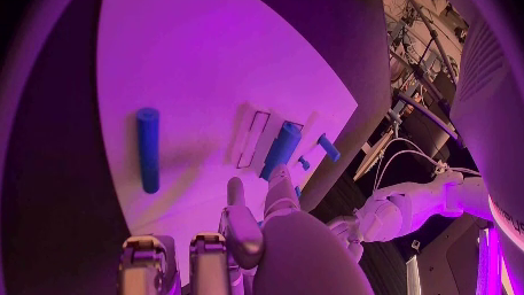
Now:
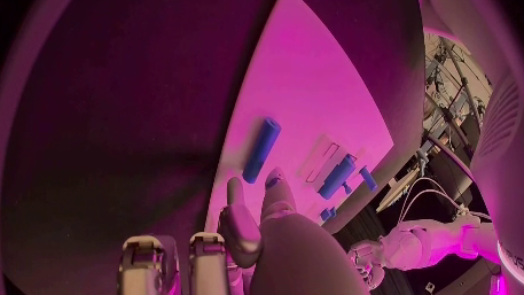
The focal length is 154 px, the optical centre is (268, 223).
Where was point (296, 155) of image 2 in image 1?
[213, 140]
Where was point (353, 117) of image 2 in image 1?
[288, 74]
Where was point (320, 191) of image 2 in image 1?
[262, 174]
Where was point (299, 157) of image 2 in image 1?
[220, 141]
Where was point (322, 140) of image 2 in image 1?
[246, 112]
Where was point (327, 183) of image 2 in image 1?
[268, 163]
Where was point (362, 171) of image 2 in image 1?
[321, 141]
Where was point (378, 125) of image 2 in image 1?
[331, 82]
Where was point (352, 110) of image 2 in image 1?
[283, 65]
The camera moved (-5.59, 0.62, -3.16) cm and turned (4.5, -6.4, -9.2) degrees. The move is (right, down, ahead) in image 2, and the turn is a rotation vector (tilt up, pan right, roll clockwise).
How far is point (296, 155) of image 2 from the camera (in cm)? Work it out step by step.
Same point in image 1: (213, 140)
Lens distortion: too large to triangulate
Depth ≈ 16.3 cm
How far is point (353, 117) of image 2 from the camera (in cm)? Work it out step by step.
Same point in image 1: (288, 74)
Lens distortion: too large to triangulate
Depth ≈ 15.6 cm
